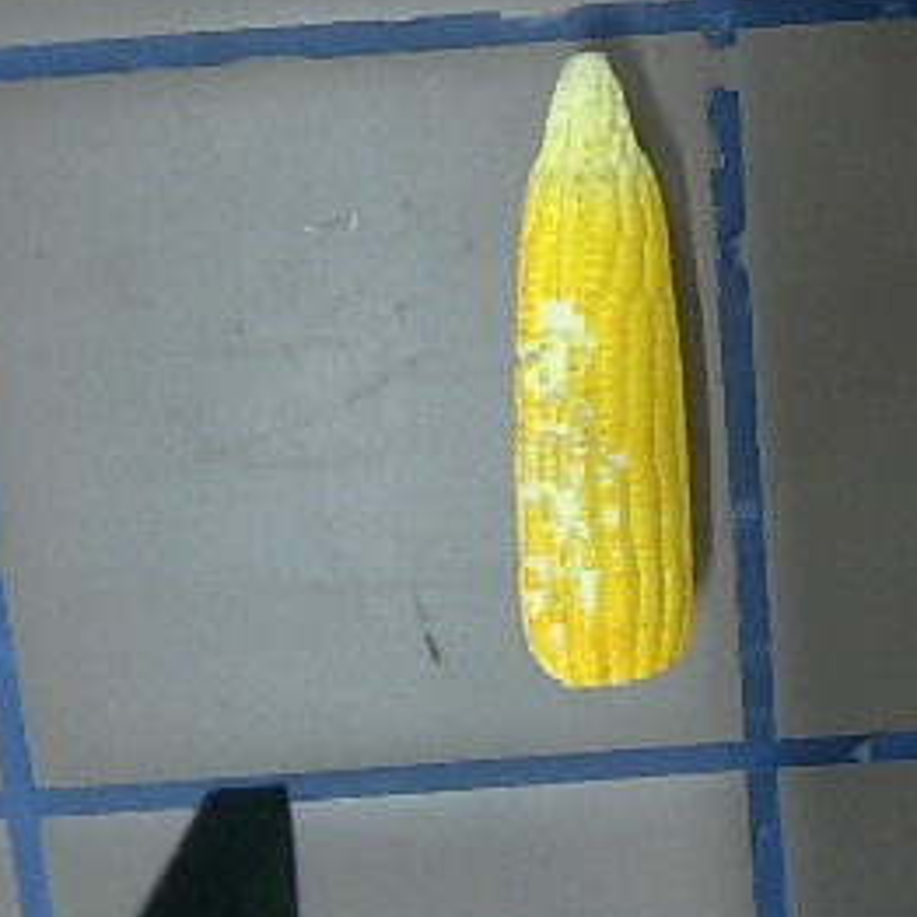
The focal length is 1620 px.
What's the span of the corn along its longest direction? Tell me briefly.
Measured along its longest side, the corn is about 18.6 cm.
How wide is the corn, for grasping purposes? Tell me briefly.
The estimated width of the corn is 4.8 cm.
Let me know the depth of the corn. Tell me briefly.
Relative to the camera, the corn sits at a depth of 47.2 cm.
